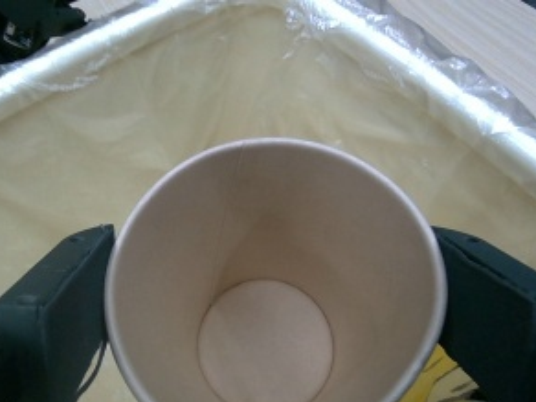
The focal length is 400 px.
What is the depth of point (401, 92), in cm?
12.9
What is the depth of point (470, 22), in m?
0.360
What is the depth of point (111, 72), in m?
0.146
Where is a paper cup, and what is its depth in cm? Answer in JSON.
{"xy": [276, 300], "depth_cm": 15.8}
